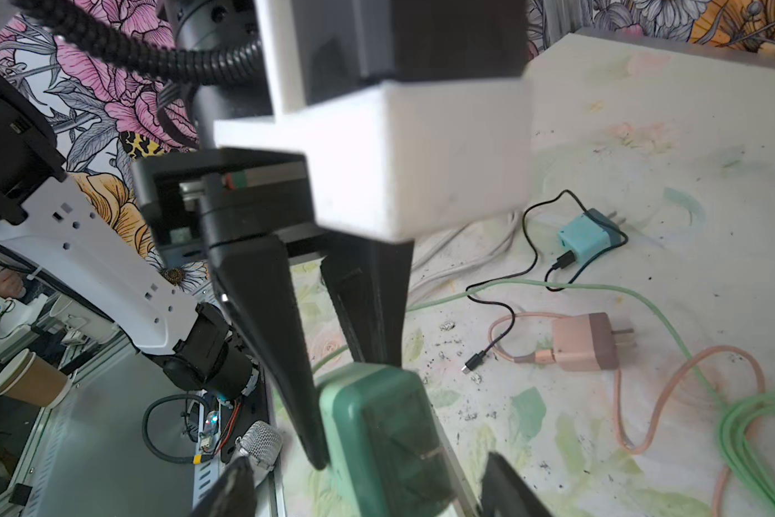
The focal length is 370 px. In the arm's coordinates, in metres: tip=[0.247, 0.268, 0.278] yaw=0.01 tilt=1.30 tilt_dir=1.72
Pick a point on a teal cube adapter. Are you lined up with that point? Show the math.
Teal cube adapter: pixel (386, 452)
Where the gripper would land, going straight down: (380, 488)
Gap right in the image ≈ 0.003 m
Gap up in the image ≈ 0.008 m
Image right, in the arm's axes = (cos(yaw), sin(yaw)) = (cos(0.01), sin(0.01)) = (1.000, 0.010)
Image up, in the arm's axes = (-sin(yaw), cos(yaw)) = (-0.010, 1.000)
Move = gap right × image right + gap up × image up = 0.003 × (1.000, 0.010) + 0.008 × (-0.010, 1.000) = (0.003, 0.008) m
New position = tip + move = (0.247, 0.268) + (0.003, 0.008) = (0.250, 0.276) m
Length of the move = √(0.003² + 0.008²) = 0.009 m
Lined up (within 0.02 m)? 0.009 < 0.02, so yes
